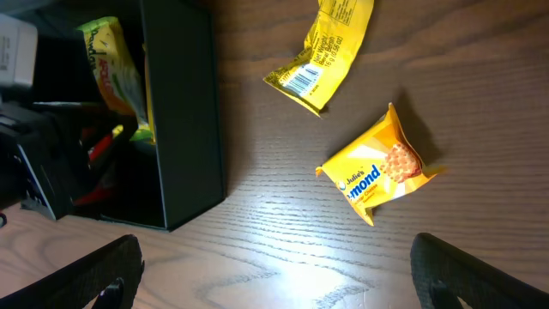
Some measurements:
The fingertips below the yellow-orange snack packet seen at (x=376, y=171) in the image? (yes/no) yes
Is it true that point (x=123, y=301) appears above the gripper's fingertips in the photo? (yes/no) no
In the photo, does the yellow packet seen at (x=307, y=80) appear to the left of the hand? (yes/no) no
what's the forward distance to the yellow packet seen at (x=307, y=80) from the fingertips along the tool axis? 0.13m
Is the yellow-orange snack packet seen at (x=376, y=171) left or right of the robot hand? right
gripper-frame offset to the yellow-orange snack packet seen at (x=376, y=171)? right by 0.07m / down by 0.02m / forward by 0.10m
